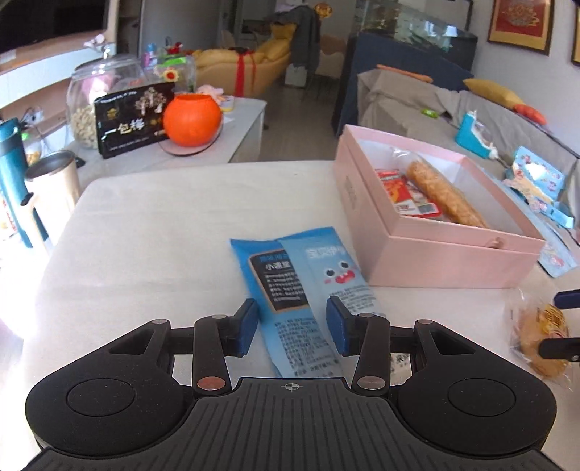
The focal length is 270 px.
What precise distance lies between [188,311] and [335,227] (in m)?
0.15

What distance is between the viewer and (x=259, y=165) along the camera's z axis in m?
0.33

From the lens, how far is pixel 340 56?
2.39 metres

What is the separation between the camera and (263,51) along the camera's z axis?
5.467 feet

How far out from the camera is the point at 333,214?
0.27 metres

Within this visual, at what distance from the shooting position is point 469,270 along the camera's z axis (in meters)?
0.20

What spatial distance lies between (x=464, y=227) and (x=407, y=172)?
14.2cm

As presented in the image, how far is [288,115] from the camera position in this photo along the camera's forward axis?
7.818ft

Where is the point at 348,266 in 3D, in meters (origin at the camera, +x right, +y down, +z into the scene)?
(0.042, 0.020, 0.197)

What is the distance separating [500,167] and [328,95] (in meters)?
2.86

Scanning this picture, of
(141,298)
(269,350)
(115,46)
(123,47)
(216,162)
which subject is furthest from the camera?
(123,47)

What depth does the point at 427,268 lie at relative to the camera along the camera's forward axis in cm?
19.3

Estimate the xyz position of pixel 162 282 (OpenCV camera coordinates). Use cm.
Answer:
(-9.3, 3.1, 17.9)

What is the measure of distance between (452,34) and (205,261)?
2.45m

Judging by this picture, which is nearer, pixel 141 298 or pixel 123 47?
pixel 141 298

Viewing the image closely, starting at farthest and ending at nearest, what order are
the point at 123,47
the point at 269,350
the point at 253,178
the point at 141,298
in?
the point at 123,47, the point at 253,178, the point at 141,298, the point at 269,350

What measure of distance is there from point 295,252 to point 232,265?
0.05 m

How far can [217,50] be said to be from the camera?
1459 millimetres

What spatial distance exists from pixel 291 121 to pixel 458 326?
236.3 cm

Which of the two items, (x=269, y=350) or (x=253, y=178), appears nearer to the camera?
(x=269, y=350)

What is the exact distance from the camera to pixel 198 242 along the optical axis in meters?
0.21

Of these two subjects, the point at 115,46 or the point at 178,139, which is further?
the point at 115,46

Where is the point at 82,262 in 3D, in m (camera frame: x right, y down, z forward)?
(-0.175, 0.020, 0.177)
